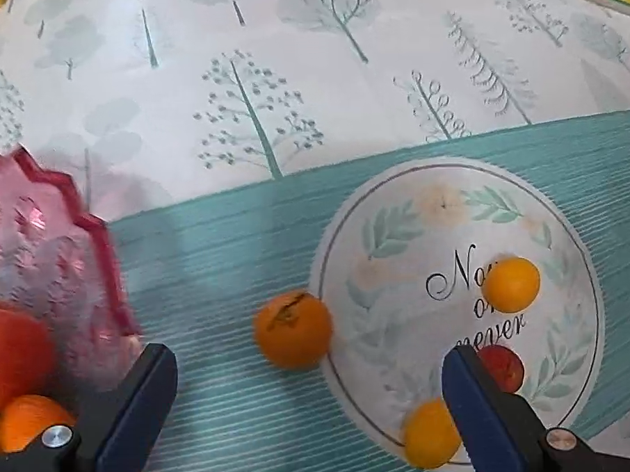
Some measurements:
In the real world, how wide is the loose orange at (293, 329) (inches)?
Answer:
1.5
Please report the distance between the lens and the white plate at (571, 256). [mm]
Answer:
257
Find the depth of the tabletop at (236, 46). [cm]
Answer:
32.1
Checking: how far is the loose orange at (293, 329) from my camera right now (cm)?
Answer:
20.0
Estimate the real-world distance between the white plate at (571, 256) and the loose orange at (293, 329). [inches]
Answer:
8.0
